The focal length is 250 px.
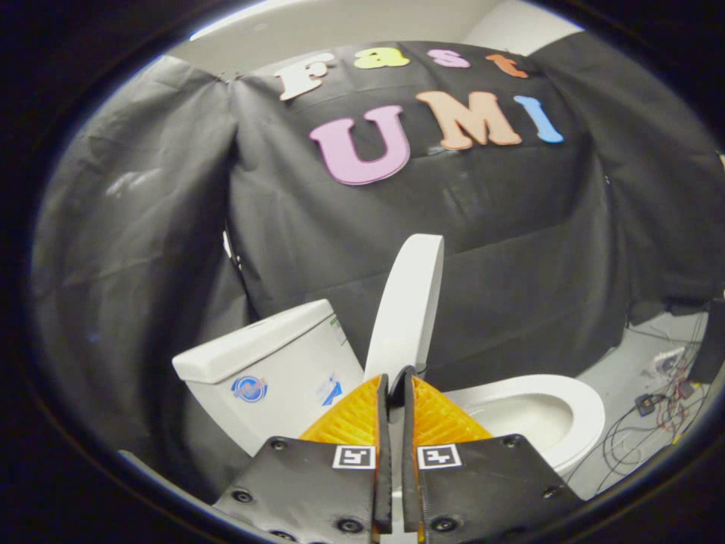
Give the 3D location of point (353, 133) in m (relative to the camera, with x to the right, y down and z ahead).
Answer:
(-0.049, -0.509, 0.678)

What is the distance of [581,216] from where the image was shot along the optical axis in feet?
2.095

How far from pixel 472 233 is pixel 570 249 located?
16.31 inches

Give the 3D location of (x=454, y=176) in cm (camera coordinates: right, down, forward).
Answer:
(26.7, -33.8, 66.2)

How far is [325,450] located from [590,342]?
1124 millimetres

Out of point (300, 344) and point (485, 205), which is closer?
point (300, 344)

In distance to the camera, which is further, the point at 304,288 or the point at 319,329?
the point at 304,288

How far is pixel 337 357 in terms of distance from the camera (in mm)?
448

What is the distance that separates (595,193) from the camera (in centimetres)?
62.4

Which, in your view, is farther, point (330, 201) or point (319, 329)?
point (330, 201)

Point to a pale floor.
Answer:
(628, 378)

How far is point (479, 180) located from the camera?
65.6cm

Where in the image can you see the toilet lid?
(405, 302)

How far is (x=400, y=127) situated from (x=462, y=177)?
0.900 ft

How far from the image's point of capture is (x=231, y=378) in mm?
228

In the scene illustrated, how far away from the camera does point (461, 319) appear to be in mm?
682

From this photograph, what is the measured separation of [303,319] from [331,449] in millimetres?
331

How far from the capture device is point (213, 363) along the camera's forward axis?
21.8 centimetres

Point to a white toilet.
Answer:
[515,424]

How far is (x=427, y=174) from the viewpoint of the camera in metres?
0.669
